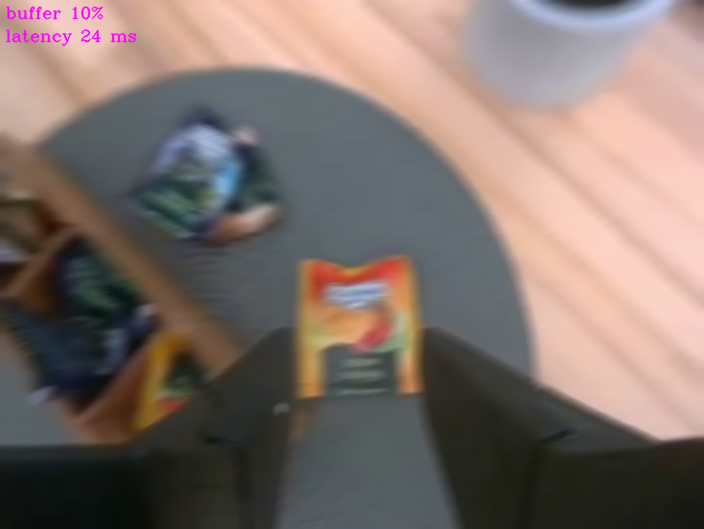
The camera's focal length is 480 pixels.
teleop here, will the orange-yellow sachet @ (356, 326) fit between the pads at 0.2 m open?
yes
